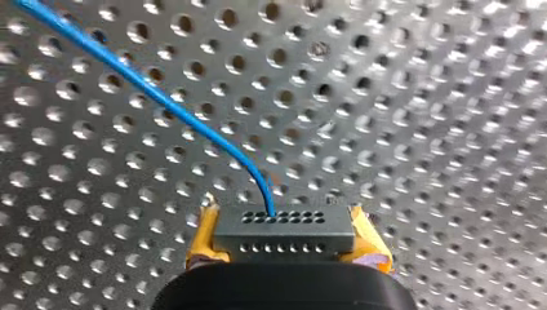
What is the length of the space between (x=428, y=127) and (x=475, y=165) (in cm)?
3.9

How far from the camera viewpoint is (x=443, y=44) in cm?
19.1

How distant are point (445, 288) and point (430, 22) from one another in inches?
6.65

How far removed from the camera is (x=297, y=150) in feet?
0.680

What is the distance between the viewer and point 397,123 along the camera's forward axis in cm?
20.6

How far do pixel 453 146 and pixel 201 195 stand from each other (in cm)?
14.1

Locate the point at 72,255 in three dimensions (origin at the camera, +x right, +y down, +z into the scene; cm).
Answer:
(-11.5, 5.1, 22.3)

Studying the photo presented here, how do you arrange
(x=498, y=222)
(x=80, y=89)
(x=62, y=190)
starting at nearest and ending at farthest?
(x=80, y=89)
(x=62, y=190)
(x=498, y=222)

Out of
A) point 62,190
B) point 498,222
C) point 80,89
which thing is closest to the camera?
point 80,89

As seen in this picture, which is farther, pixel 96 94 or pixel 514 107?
pixel 514 107

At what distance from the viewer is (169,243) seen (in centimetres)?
22.4

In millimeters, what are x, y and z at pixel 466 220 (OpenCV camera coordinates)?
(116, 33, 236)

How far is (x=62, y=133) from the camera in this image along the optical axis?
192 mm

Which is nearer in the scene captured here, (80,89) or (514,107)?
(80,89)

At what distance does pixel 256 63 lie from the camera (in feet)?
0.613

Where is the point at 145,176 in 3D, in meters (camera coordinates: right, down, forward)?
(-0.069, 0.005, 0.205)

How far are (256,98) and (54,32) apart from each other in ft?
0.309

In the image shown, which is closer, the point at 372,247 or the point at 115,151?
the point at 372,247

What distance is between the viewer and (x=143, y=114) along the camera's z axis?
0.630 feet

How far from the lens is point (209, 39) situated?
0.599ft

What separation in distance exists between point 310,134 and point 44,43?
13.2 cm

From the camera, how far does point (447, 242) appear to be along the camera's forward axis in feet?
0.791

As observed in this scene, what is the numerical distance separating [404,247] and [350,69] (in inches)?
4.63
